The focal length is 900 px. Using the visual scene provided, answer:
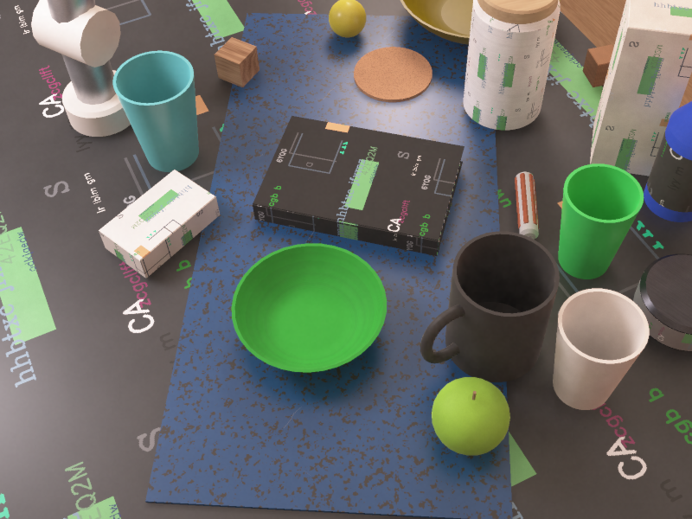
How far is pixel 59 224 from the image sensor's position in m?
0.886

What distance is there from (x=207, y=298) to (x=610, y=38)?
1.467 meters

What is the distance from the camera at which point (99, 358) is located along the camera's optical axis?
0.793 m

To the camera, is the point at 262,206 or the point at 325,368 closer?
the point at 325,368

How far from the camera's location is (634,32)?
30.45 inches

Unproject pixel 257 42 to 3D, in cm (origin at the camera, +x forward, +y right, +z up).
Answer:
(103.8, -10.2, 24.9)

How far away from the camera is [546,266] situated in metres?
0.727

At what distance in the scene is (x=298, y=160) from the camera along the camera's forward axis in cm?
89.3

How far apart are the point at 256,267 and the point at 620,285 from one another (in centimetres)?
33.1

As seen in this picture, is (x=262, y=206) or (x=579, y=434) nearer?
(x=579, y=434)

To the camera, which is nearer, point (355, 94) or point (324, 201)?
point (324, 201)

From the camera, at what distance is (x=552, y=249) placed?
0.850 metres

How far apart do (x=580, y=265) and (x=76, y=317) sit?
458 millimetres

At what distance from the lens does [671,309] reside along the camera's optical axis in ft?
2.509

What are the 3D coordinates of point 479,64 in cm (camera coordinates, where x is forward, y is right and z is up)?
(88.5, 13.1, 19.1)

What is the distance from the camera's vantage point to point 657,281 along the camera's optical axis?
2.567 ft

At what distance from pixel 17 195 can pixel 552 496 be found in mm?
589
